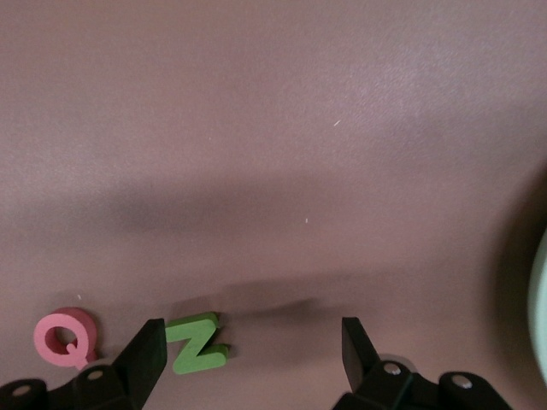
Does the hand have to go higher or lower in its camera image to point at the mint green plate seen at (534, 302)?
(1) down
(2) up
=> (2)
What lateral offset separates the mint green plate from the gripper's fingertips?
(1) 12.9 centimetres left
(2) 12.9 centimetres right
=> (2)
